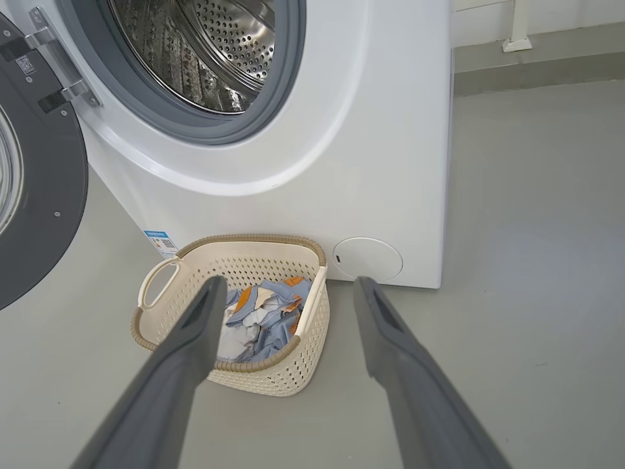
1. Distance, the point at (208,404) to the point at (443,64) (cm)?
52.2 cm
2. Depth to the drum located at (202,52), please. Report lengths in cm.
59.0 cm
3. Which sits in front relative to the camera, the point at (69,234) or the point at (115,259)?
The point at (69,234)
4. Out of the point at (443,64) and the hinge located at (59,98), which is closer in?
The point at (443,64)
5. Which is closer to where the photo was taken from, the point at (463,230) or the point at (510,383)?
The point at (510,383)
